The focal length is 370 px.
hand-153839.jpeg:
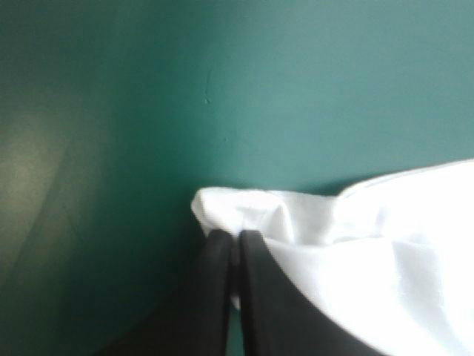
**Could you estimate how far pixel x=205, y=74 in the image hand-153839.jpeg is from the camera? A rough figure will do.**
The depth is 14 cm.

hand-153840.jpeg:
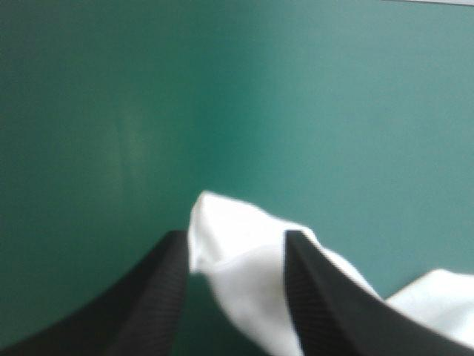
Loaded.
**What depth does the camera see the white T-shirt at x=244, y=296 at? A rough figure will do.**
I'd estimate 19 cm.

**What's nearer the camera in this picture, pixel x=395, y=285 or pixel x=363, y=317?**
Pixel x=363, y=317.

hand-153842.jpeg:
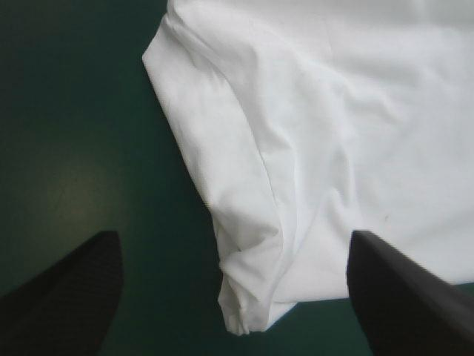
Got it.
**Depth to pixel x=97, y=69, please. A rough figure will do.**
It's 27 cm away.

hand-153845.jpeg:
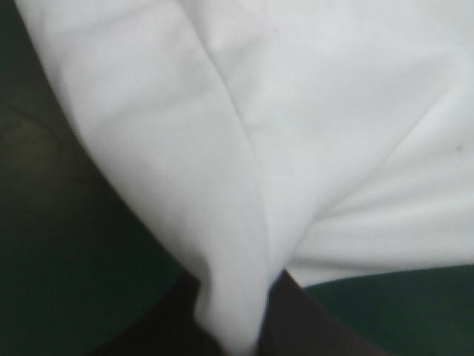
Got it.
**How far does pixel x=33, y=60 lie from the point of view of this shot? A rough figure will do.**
About 17 cm.

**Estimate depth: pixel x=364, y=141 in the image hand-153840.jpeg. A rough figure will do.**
Roughly 23 cm.

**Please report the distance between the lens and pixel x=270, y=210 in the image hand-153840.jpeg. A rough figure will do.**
Roughly 21 cm.

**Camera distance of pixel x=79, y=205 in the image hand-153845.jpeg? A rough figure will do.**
It's roughly 19 cm from the lens.

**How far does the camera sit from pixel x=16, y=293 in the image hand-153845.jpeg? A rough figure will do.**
That's 20 cm.

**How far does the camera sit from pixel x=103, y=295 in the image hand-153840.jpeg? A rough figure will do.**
8 cm or so.

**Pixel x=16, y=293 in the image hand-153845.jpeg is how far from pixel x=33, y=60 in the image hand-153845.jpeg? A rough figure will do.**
12 cm or so.

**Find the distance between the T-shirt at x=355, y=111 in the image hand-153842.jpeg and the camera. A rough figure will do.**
28 cm from the camera.

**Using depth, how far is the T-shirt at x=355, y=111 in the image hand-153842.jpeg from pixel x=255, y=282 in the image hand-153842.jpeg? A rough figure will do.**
Somewhere around 14 cm.

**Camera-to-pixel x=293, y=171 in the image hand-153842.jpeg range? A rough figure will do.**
That's 26 cm.

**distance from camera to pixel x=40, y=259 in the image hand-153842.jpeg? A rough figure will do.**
The camera is 28 cm from pixel x=40, y=259 in the image hand-153842.jpeg.

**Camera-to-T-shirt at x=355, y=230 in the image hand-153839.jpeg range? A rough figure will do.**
The camera is 14 cm from the T-shirt at x=355, y=230 in the image hand-153839.jpeg.

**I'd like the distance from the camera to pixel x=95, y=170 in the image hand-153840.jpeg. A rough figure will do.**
Approximately 23 cm.

